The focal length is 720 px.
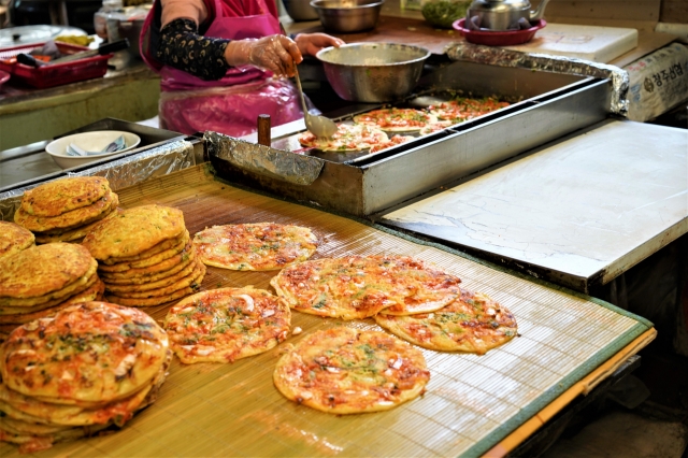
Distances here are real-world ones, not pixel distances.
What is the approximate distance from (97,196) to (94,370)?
0.98 meters

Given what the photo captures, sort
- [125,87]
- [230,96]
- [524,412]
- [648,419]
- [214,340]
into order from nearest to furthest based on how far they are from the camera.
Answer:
[524,412] → [214,340] → [648,419] → [230,96] → [125,87]

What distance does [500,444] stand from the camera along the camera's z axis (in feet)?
5.70

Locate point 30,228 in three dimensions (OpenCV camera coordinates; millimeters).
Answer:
(-1101, -2, 2512)

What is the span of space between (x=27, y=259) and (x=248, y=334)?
27.3 inches

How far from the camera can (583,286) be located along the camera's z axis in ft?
7.75

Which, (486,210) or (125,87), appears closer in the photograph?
(486,210)

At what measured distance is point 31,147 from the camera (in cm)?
440

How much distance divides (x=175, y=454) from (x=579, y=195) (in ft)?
6.88

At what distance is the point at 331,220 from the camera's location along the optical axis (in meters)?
3.02

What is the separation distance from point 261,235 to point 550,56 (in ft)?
8.00

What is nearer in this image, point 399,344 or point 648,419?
point 399,344

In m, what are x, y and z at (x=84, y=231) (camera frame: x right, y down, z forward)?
(-0.93, 0.01, 2.57)

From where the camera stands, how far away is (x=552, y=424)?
1.86 meters

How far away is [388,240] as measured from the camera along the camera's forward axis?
2820 millimetres

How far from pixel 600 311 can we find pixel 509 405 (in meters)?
0.60

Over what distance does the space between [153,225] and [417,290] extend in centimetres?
90

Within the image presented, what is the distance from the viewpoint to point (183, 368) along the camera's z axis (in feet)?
6.84

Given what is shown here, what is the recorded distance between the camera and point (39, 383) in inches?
67.8

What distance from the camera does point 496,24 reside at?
4.80 m

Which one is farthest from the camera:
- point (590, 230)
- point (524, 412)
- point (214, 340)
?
point (590, 230)

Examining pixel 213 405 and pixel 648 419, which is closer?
pixel 213 405

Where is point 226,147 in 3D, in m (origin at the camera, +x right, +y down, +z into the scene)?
(-0.56, -0.39, 3.42)
